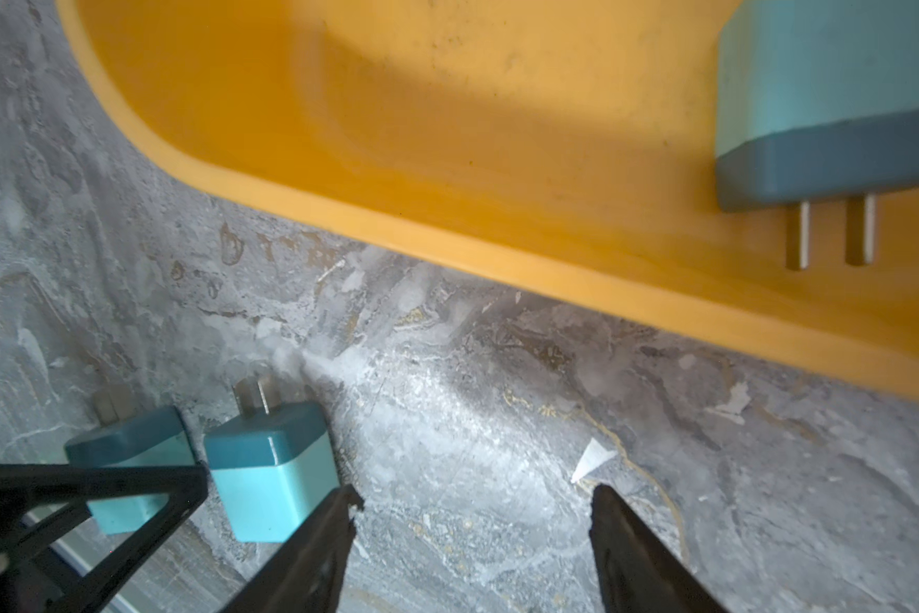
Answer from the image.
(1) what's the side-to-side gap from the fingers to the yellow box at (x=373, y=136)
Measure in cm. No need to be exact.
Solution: left by 4
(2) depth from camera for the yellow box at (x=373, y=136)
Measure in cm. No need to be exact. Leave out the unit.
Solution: 13
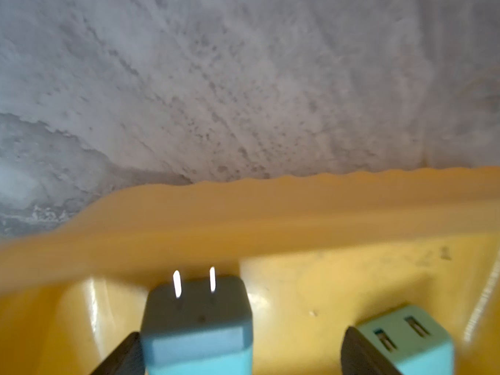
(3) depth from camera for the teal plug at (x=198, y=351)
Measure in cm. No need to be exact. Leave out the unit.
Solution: 9
